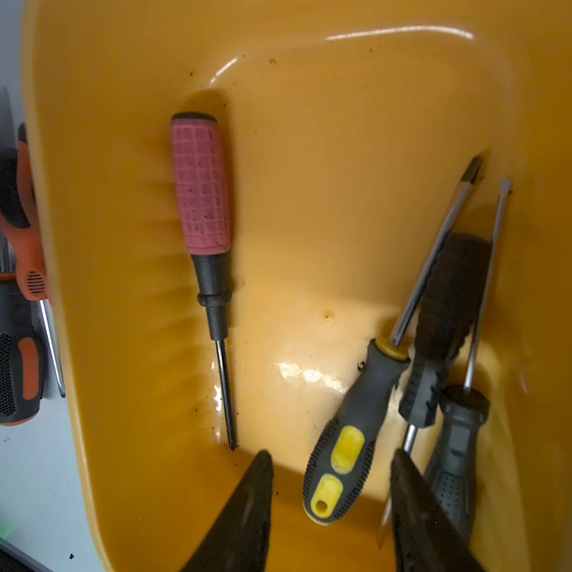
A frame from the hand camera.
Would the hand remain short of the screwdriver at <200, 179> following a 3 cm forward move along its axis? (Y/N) Y
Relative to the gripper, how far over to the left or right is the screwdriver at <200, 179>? 5.3 cm left
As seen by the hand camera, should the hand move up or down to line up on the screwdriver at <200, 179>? up
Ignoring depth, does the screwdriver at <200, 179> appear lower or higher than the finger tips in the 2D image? higher
